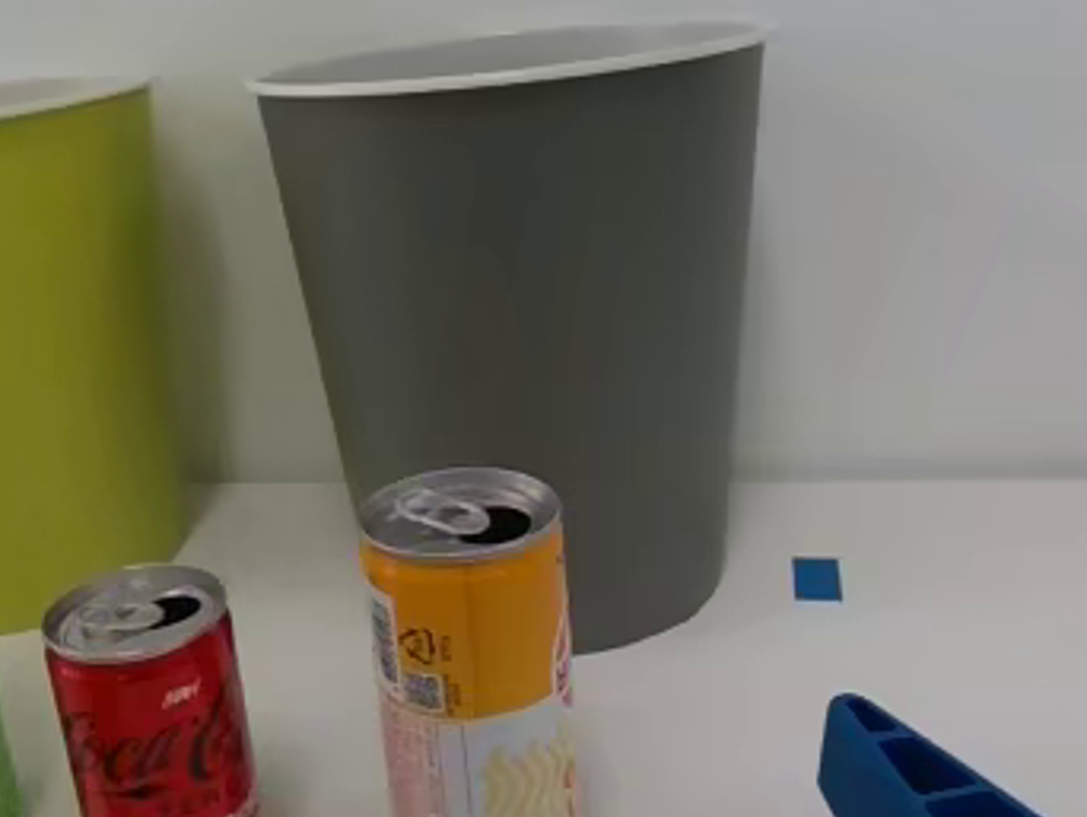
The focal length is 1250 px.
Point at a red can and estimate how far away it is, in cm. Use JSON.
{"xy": [147, 688], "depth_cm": 32.5}
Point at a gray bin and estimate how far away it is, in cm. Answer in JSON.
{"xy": [564, 259], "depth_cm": 43.2}
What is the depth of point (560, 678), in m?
0.322
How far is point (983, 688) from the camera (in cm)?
44.5
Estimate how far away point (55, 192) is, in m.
0.510
